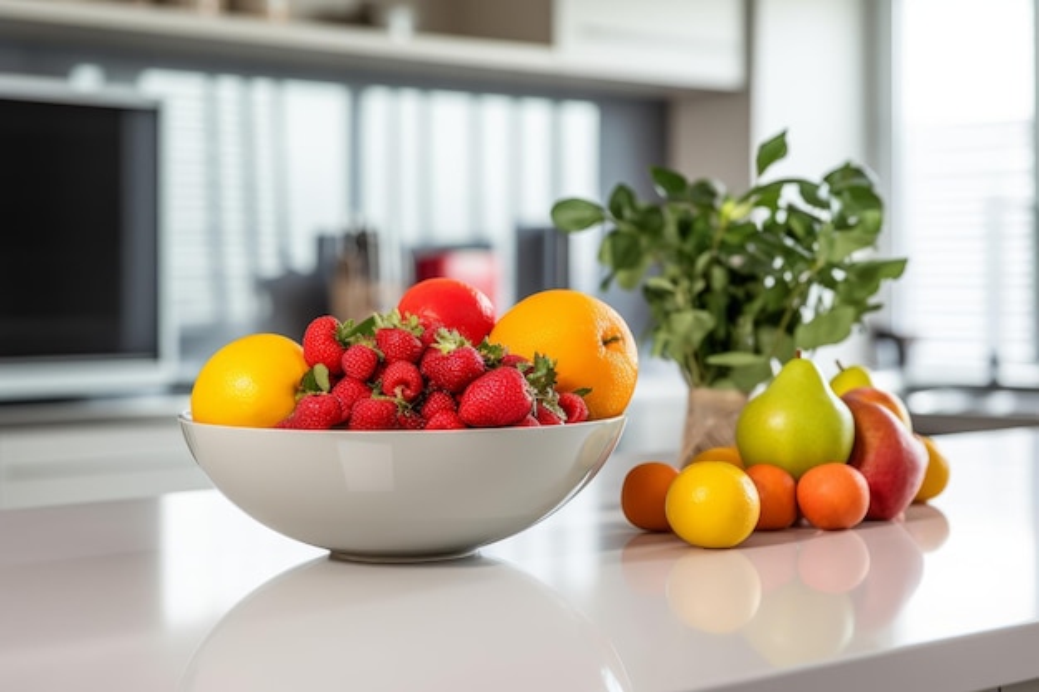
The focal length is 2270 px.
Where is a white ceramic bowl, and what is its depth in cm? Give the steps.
Position in the image: (402, 482)
Endpoints: (213, 482), (595, 475)
Span in the image = √((595 − 213)² + (482 − 475)²) = 382 px
Actual span ≈ 22.7 cm
Distance = focal length × actual span ÷ span in the image = 2270 × 22.7 ÷ 382 = 134.9 cm
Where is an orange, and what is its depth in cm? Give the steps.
Position in the image: (576, 346)
Endpoints: (515, 304), (634, 387)
Span in the image = √((634 − 515)² + (387 − 304)²) = 145 px
Actual span ≈ 9.2 cm
Distance = focal length × actual span ÷ span in the image = 2270 × 9.2 ÷ 145 = 144.0 cm
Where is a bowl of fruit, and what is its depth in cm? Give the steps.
Position in the image: (415, 422)
Endpoints: (193, 455), (631, 392)
Span in the image = √((631 − 193)² + (455 − 392)²) = 443 px
Actual span ≈ 26.4 cm
Distance = focal length × actual span ÷ span in the image = 2270 × 26.4 ÷ 443 = 135.3 cm
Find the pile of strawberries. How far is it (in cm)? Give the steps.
Position in the image: (422, 380)
Endpoints: (309, 370), (581, 394)
Span in the image = √((581 − 309)² + (394 − 370)²) = 273 px
Actual span ≈ 16.2 cm
Distance = focal length × actual span ÷ span in the image = 2270 × 16.2 ÷ 273 = 134.7 cm
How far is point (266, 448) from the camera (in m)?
1.34
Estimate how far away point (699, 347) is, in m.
1.82
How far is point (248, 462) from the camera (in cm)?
135.2
